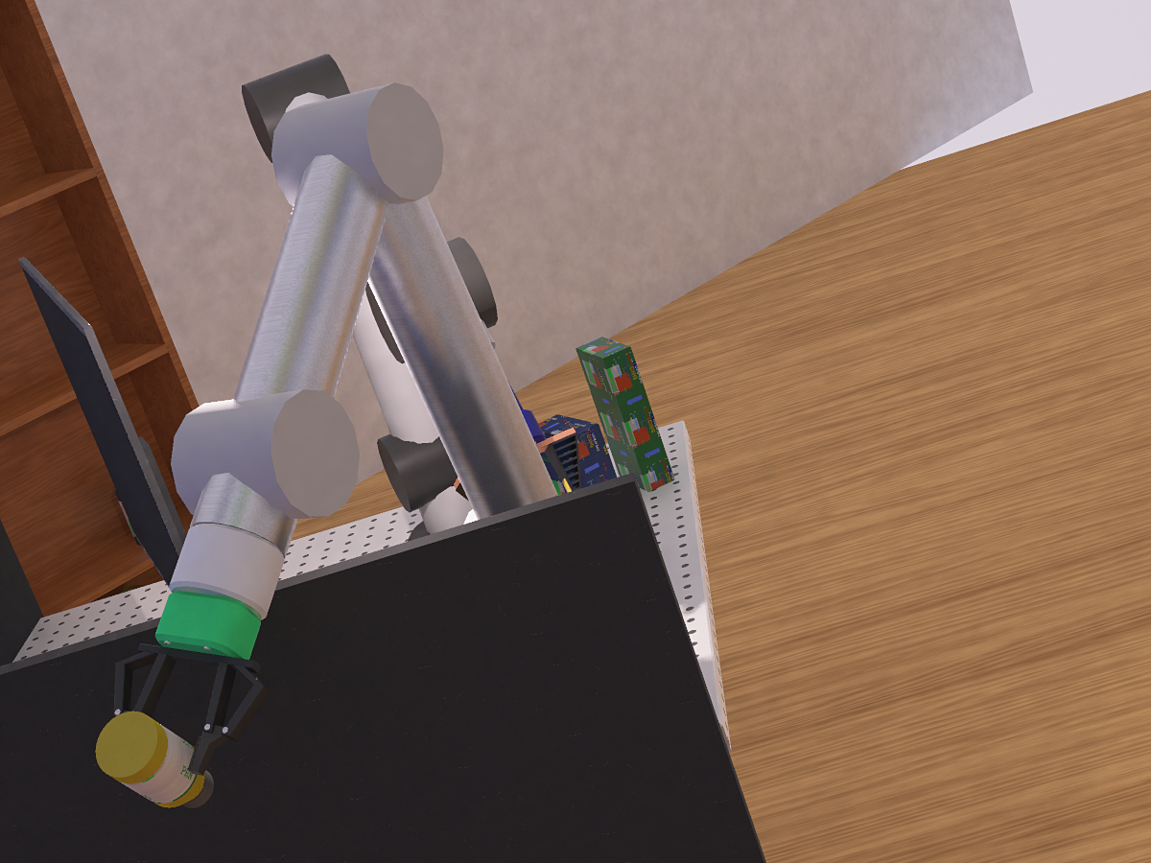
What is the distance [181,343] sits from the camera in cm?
498.6

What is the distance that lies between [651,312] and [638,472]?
353.8 cm

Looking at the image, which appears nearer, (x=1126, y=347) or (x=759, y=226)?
(x=1126, y=347)

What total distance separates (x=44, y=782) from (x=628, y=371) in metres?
0.939

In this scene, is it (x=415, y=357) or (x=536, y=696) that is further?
(x=415, y=357)

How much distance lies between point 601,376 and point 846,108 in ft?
13.792

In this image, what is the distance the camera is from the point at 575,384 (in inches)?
217.52

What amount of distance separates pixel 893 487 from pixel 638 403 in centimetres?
182.9

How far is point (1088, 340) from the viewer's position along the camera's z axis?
4557 mm

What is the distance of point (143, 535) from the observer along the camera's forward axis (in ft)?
7.871

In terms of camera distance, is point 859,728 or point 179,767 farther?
point 859,728

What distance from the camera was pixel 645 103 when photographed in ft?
19.336

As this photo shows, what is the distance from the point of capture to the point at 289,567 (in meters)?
2.592

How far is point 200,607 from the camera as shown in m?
1.499

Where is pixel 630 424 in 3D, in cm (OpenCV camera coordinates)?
(6.4, -0.8, 239.9)

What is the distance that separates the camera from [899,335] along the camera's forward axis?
5024 millimetres

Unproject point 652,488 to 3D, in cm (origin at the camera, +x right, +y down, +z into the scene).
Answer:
(9.1, 6.7, 242.4)

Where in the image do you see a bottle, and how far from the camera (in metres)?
(152, 761), 1.427 metres
